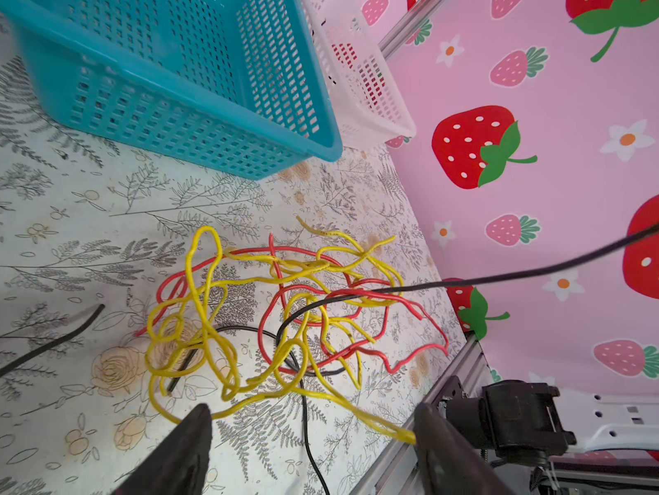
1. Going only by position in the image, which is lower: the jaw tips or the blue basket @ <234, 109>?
The jaw tips are lower in the image.
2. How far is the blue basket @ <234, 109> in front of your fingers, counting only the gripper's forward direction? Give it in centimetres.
Ignoring sideways offset, the blue basket @ <234, 109> is ahead of the fingertips along the tool axis by 15.8 centimetres.
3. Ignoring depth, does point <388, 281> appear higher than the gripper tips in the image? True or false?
True.
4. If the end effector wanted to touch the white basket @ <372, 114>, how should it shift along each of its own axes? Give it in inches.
Using the gripper's own axes, the move from the fingertips to the white basket @ <372, 114> is 3.3 inches to the right, 3.3 inches up and 14.5 inches forward.
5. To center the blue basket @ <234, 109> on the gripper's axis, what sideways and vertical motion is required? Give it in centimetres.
Aligning the claw with the blue basket @ <234, 109> in the tool frame takes 5.4 centimetres to the left and 8.9 centimetres up.
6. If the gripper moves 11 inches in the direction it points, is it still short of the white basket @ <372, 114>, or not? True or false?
true
